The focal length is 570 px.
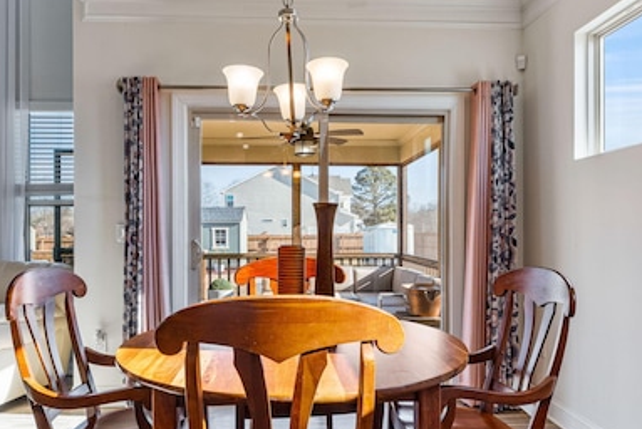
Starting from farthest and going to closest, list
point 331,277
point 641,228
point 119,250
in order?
1. point 119,250
2. point 641,228
3. point 331,277

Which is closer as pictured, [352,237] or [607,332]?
[607,332]

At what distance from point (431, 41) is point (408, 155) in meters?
0.84

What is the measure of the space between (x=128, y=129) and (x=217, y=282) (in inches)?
49.2

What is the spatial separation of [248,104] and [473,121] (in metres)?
1.95

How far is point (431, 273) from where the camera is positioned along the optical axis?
4248 mm

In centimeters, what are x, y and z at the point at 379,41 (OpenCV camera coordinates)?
(40, -118, 390)

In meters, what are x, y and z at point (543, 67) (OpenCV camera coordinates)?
(1.42, -0.93, 3.67)

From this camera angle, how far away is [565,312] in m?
1.92

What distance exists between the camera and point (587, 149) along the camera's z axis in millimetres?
3291

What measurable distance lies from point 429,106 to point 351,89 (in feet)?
1.82

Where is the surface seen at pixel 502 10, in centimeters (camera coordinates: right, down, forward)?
(123, -139, 393)

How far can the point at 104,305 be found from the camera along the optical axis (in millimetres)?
3797

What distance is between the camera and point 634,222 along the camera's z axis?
2743 mm

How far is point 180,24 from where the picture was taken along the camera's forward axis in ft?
12.6

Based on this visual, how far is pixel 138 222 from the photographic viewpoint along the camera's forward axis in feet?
11.9

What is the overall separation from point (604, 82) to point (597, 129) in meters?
0.26

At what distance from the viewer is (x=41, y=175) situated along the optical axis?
4672mm

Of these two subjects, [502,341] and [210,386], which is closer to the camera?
[210,386]

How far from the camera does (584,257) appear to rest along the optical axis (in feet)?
10.5

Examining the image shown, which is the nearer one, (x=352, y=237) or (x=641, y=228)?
(x=641, y=228)

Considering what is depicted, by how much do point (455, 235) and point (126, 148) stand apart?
2.27 meters

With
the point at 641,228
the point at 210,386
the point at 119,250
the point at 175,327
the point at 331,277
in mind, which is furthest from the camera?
the point at 119,250
